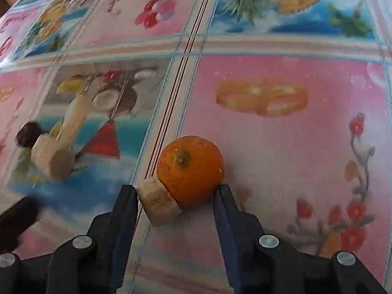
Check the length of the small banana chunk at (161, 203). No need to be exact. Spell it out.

Twenty-two millimetres

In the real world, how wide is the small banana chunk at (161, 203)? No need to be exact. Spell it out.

Thirteen millimetres

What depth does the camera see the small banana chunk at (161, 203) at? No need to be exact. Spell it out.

One hundred ten millimetres

